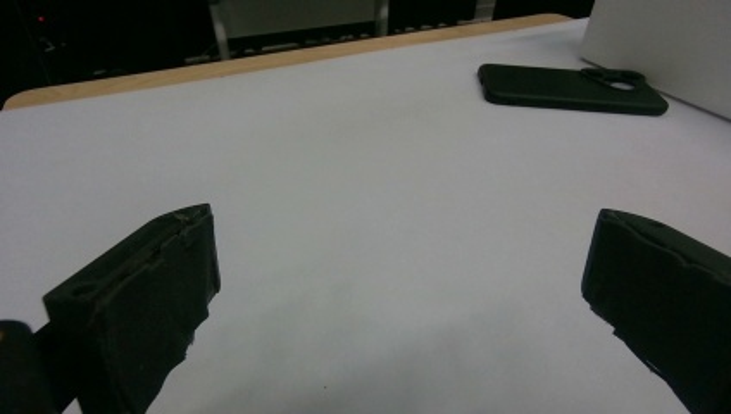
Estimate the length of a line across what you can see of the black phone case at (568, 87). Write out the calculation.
True size: about 16.5 cm
Opposite edges: (481, 81), (659, 94)
Size in pixels = sqrt((659 - 481)^2 + (94 - 81)^2) = 178 px
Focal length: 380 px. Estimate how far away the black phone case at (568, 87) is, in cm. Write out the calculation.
Depth = focal length * true size / size in pixels = 380 * 16.5 / 178 = 35.2 cm
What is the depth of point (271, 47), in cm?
200.8
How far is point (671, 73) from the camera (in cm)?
35.5
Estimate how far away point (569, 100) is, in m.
0.337
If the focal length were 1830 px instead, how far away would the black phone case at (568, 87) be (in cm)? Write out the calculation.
Depth = focal length * true size / size in pixels = 1830 * 16.5 / 178 = 169.6 cm
